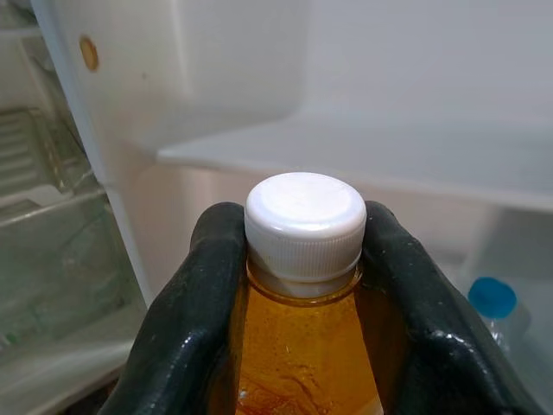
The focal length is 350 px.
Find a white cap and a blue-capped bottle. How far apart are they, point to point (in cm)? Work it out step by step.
White cap: at (306, 220), depth ≈ 7.2 cm
Blue-capped bottle: at (492, 298), depth ≈ 23.0 cm
Gap across the image ≈ 14.9 cm
Depth gap = 23.0 − 7.2 = 15.8 cm
Total distance = √(gap across the image² + depth gap²) = √(14.9² + 15.8²) = 21.7 cm
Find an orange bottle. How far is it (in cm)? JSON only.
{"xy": [302, 363], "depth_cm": 8.7}
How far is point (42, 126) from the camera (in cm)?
47.3
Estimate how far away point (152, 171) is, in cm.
20.2
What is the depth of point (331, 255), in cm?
7.2
